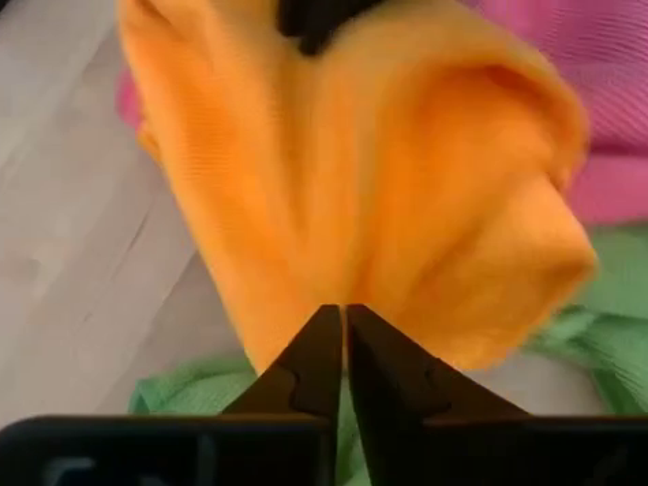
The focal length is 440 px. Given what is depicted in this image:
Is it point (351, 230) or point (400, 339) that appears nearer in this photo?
point (400, 339)

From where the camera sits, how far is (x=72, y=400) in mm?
170

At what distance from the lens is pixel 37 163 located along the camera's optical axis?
19.1 centimetres

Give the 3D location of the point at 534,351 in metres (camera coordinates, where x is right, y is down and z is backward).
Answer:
(0.078, 0.040, -0.166)

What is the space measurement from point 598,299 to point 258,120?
11.9 centimetres

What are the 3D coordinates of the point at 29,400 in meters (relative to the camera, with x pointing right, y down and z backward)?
(-0.118, 0.063, -0.170)

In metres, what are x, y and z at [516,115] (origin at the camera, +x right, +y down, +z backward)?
(0.052, -0.035, -0.122)

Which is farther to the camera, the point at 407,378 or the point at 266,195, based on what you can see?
the point at 266,195

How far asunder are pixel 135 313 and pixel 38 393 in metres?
0.050

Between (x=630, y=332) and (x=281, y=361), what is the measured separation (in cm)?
12.8

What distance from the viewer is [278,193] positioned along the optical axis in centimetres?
13.3

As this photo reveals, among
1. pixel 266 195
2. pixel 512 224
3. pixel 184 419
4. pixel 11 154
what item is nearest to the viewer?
pixel 184 419

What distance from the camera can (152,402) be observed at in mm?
151

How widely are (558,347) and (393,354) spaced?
106 mm

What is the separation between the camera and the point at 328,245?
0.403 ft

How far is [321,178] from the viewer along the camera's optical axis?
0.128 m

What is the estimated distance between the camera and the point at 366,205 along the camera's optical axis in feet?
0.389

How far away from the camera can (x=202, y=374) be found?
0.526 feet

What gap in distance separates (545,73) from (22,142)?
8.23 inches

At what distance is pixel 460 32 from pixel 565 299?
79 millimetres

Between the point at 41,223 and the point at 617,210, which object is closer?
the point at 617,210

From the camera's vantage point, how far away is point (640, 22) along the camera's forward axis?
0.146 meters

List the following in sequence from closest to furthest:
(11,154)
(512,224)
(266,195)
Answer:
(512,224) → (266,195) → (11,154)
